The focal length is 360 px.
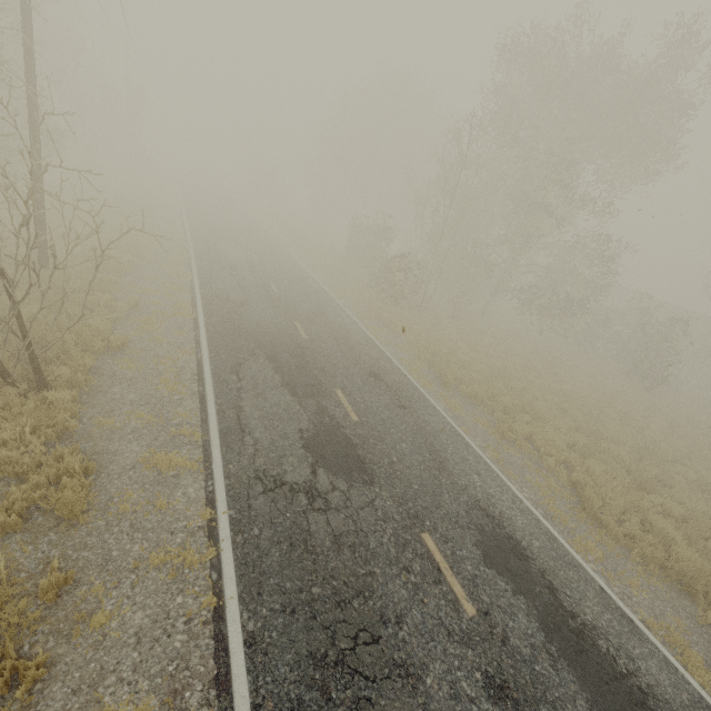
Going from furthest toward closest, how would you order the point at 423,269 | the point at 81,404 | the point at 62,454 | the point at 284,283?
the point at 423,269 → the point at 284,283 → the point at 81,404 → the point at 62,454

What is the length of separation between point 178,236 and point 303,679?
23.5m

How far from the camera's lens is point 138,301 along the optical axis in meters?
12.2

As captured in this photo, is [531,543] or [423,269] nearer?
[531,543]

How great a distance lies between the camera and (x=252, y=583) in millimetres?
5289

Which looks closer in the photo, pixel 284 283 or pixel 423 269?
pixel 284 283

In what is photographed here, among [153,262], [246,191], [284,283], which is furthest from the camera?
[246,191]

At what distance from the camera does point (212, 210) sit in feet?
108

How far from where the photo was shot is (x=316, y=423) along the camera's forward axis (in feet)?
29.7

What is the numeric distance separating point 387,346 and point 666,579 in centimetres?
1139

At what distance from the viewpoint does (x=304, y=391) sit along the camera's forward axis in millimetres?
10234

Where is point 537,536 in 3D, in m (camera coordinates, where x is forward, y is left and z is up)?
(8.00, -4.09, -4.06)

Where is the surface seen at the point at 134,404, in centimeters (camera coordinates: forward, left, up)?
(809, 502, -112)

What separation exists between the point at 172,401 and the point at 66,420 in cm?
202

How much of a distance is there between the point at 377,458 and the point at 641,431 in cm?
1556

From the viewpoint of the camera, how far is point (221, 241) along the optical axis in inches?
918

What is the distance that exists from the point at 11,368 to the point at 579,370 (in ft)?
82.3

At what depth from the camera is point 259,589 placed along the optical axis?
5246 mm

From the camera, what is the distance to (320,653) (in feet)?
15.5

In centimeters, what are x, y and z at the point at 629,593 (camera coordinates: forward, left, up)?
(760, -585, -509)

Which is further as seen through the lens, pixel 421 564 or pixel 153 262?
pixel 153 262
